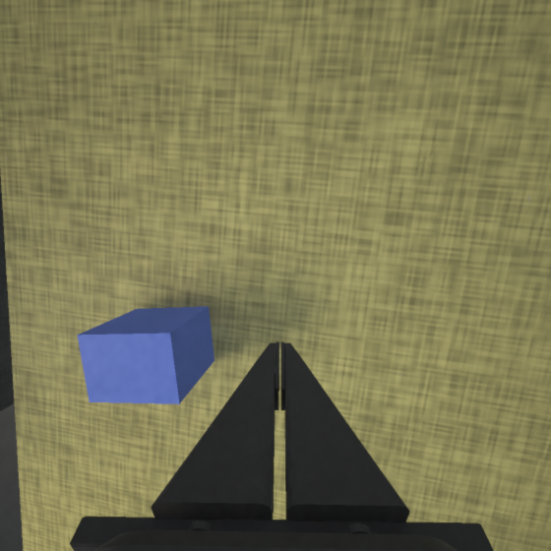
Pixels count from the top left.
Operator: Between the surface at (549, 302) and the block at (147, 355), how far is it (millimetres)? Use a full sentence.
Robot: Measured in 3D, the distance from the block at (147, 355) to the surface at (549, 302) is 255mm.
Operator: What's the z-distance of the surface at (487, 518) from the camera (millimetres)? Use a full sentence.
Robot: In camera coordinates, the surface at (487, 518) has a depth of 225mm.
Operator: what depth is the block at (147, 355) at
(in millimetres) Use a full sentence.
Robot: The block at (147, 355) lies at roughly 179mm from the camera.
Operator: In terms of depth, which comes first from the camera: the surface at (418, 56) or the surface at (474, 424)? Use a full sentence.
Robot: Of the surface at (418, 56) and the surface at (474, 424), nearest the camera position is the surface at (418, 56).
Operator: From where this photo was taken, how far away is the surface at (13, 476) (millimetres)? Use a full sentence.
Robot: The surface at (13, 476) sits 1340mm from the camera.
Operator: From the surface at (13, 476), how far is the surface at (487, 518) (millimetres)? Use a full sentence.
Robot: The vector from the surface at (13, 476) to the surface at (487, 518) has a length of 1862mm.
Operator: What depth does the camera see the surface at (229, 349) at (millimetres)? Use a full sentence.
Robot: The surface at (229, 349) sits 236mm from the camera.
Operator: What's the depth of the surface at (461, 57) in this frame (millimetres)? Use a full sentence.
Robot: The surface at (461, 57) sits 182mm from the camera.
